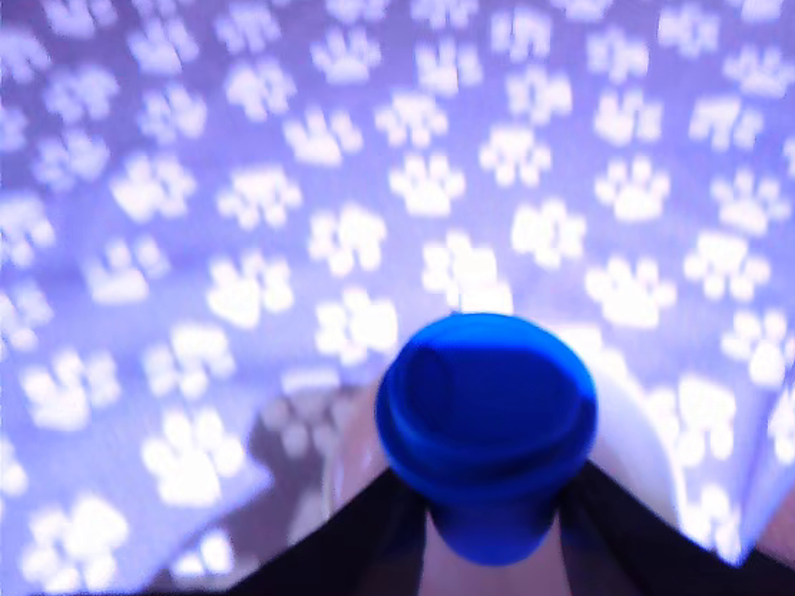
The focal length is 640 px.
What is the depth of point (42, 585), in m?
0.21
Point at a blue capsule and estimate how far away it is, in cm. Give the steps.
Position in the image: (487, 420)
Opposite edges: (384, 376), (568, 479)
Size in pixels = √((568 − 384)² + (479 − 376)²) = 211 px
True size ≈ 3.0 cm
Depth = focal length × true size / size in pixels = 640 × 3.0 / 211 = 9.1 cm
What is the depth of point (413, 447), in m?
0.09
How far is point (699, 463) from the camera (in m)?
0.23
